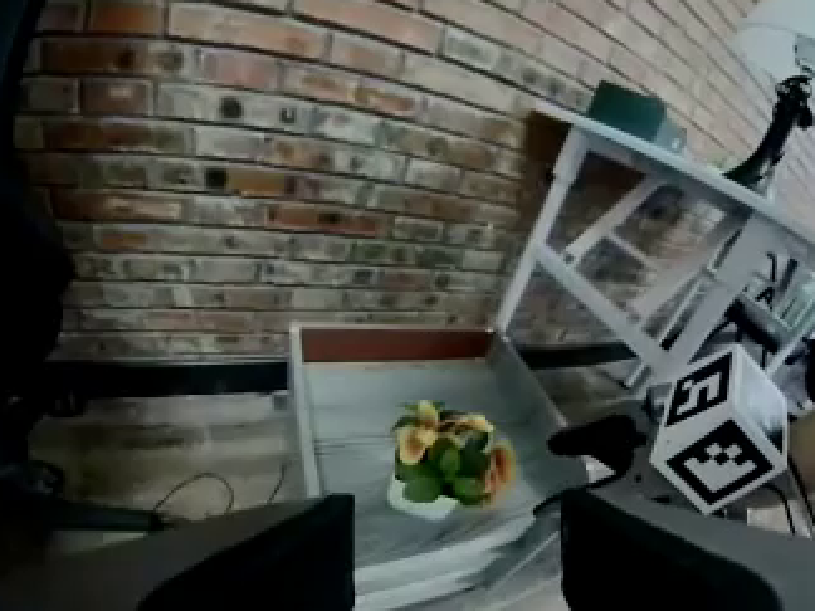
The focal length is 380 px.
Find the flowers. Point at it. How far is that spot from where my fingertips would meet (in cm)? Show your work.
Where the fingertips would meet: at (492, 476), depth ~ 11.0 cm
Flowers: at (449, 453), depth ~ 29.6 cm
Ahead = object depth - fingertip depth = 29.6 - 11.0 = 18.6 cm
Right of the fingertips ~ -2.2 cm
Down from the fingertips ~ 7.0 cm
Straight-line distance = sqrt(ahead**2 + right**2 + down**2) = sqrt(18.6**2 + (-2.2)**2 + 7.0**2) = 20.0 cm
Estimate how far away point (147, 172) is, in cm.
48.5
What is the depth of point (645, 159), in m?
0.622
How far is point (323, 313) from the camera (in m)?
0.796
